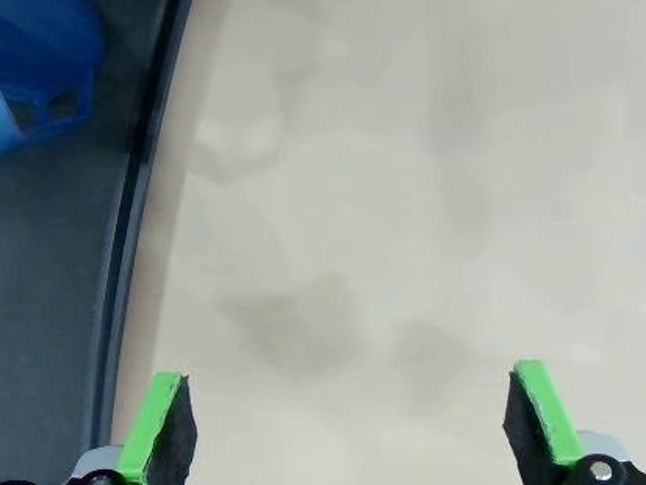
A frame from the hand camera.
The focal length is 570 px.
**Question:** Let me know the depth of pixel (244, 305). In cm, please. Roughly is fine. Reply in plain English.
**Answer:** Looks like 25 cm.

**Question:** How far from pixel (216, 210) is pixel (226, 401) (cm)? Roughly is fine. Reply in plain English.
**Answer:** Around 9 cm.

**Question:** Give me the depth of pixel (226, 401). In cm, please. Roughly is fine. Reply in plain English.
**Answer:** Roughly 25 cm.

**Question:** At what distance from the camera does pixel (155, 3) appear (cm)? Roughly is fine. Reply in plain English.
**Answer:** It's 24 cm away.

